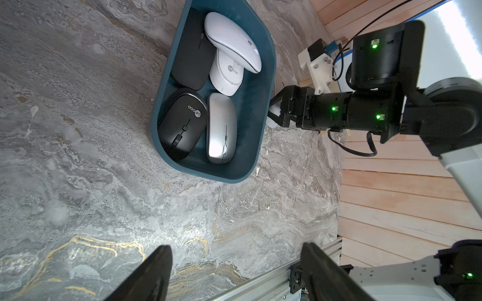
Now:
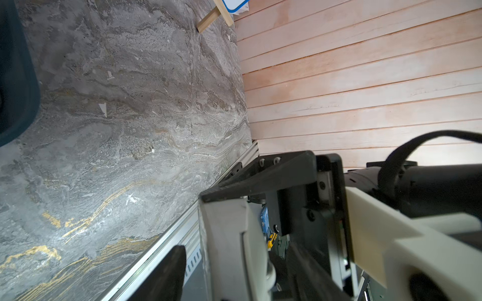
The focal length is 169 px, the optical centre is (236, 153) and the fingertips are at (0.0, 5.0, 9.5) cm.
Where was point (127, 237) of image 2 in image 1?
[234, 265]
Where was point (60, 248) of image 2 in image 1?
[209, 247]
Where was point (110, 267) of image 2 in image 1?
[219, 282]
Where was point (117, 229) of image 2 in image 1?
[232, 254]
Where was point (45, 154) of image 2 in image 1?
[228, 187]
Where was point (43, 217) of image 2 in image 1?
[213, 223]
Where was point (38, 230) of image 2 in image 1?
[209, 229]
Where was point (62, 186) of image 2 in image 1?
[226, 208]
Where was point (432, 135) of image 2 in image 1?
out of view
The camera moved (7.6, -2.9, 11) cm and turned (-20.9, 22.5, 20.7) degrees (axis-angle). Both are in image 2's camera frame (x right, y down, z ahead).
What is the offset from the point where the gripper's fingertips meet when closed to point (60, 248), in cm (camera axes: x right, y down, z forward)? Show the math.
Match in image 1: (209, 247)
Lens distortion: small
Without the rotation = (209, 247) rotated by (20.9, -22.5, -20.7) degrees = (168, 198)
Parallax in x = 168 - 60 = 108 px
Pixels from centre = 168 - 236 = -68 px
Depth = (focal length * move right - pixels from centre * move ahead) / parallax = (169 * 7.6 - (-68) * 11) / 108 = (1284.4 - (-748)) / 108 = 2032.4 / 108 = 18.8 cm
Right of the camera ≈ -19.7 cm
Down from the camera ≈ 9.9 cm
From the fingertips = (right, down, depth) - fingertips = (-19.7, 9.9, 18.8) - (0.0, 5.0, 9.5) = (-19.7, 4.9, 9.3) cm
Is that point where the fingertips would close? no
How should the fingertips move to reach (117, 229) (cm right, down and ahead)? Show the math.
Match in image 1: (232, 254)
Lens distortion: small
Without the rotation = (232, 254) rotated by (20.9, -22.5, -20.7) degrees = (191, 193)
Parallax in x = 191 - 117 = 74 px
Pixels from centre = 191 - 236 = -45 px
Depth = (focal length * move right - pixels from centre * move ahead) / parallax = (169 * 7.6 - (-45) * 11) / 74 = (1284.4 - (-495)) / 74 = 1779.4 / 74 = 24.0 cm
Right of the camera ≈ -16.9 cm
Down from the camera ≈ 10.1 cm
From the fingertips = (right, down, depth) - fingertips = (-16.9, 10.1, 24.0) - (0.0, 5.0, 9.5) = (-16.9, 5.1, 14.5) cm
Is that point where the fingertips would close? no
